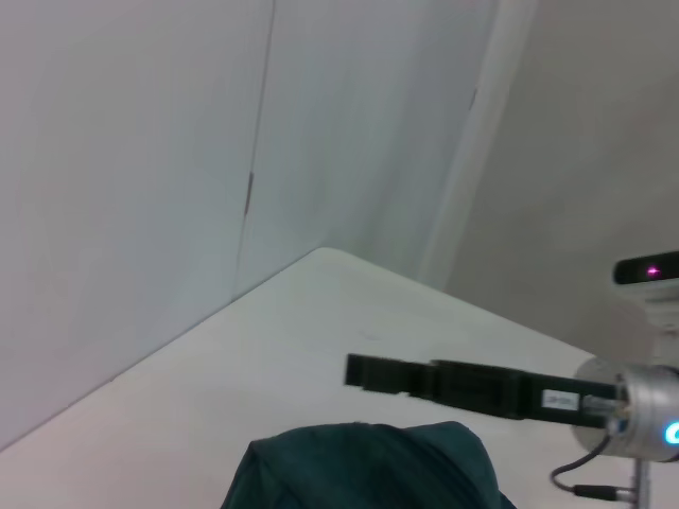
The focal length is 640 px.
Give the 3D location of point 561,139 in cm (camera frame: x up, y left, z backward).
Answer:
(25.0, -48.4, -137.9)

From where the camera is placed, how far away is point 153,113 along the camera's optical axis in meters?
0.448

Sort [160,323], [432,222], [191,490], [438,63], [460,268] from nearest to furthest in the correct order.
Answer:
[191,490] → [160,323] → [438,63] → [432,222] → [460,268]

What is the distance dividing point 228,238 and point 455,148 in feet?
2.287

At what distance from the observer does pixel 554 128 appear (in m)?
1.378

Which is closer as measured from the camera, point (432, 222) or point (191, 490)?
point (191, 490)

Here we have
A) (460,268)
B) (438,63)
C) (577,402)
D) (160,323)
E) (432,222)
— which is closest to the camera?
(577,402)

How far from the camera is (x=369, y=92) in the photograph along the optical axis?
0.759 m

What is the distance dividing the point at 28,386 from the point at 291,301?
311 mm

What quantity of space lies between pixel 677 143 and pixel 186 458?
1204mm

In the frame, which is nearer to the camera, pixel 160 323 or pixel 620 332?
pixel 160 323

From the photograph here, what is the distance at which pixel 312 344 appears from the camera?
2.145 ft

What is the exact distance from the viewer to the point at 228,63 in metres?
0.500

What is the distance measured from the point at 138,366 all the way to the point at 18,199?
0.749 ft

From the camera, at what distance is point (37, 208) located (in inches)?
15.49

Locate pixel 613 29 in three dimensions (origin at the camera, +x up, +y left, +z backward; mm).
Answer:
(453, -556, -1293)

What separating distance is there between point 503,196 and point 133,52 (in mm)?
1192

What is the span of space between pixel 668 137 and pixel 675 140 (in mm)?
14

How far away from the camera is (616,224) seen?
138.9 cm

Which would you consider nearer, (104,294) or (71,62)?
(71,62)

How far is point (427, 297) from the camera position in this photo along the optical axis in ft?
2.616

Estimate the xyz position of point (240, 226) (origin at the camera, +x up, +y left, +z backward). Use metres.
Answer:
(0.030, 0.090, -0.628)

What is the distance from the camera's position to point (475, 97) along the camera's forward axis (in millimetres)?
1183
